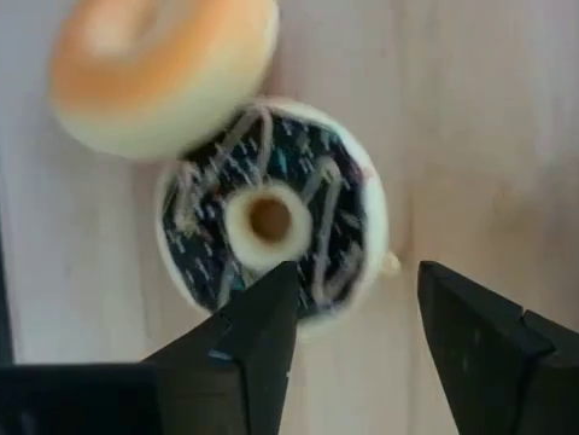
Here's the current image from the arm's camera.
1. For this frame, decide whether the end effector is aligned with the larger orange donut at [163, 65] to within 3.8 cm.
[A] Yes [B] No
B
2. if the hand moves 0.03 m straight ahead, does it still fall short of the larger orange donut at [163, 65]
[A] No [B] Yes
A
